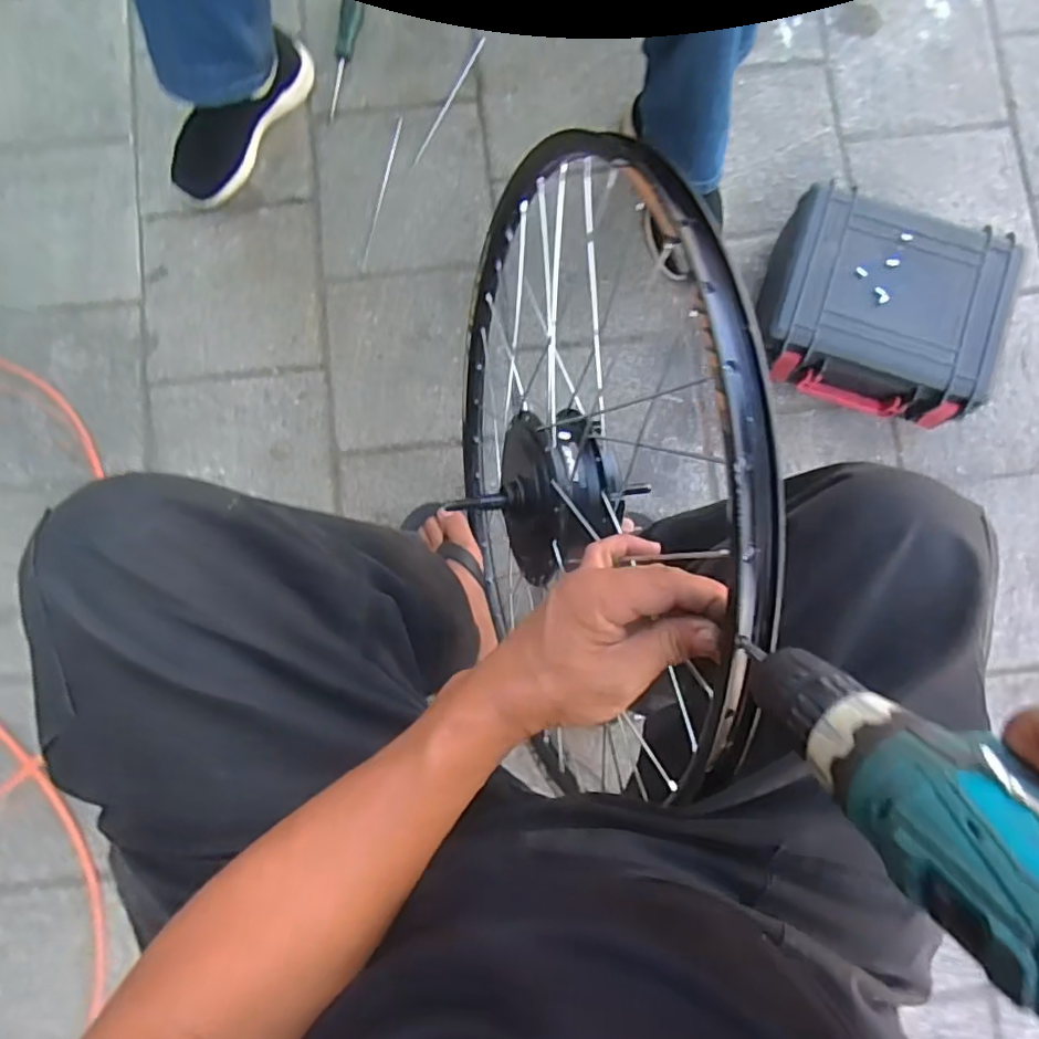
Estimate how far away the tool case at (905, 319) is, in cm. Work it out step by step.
Opposite edges: (765, 271), (1006, 339)
Real size ≈ 31.1 cm
Apparent size = √((1006 - 765)² + (339 - 271)²) = 250 px
Focal length ≈ 650 px
Distance from the camera = focal length × real size / apparent size = 650 × 31.1 / 250 = 80.9 cm
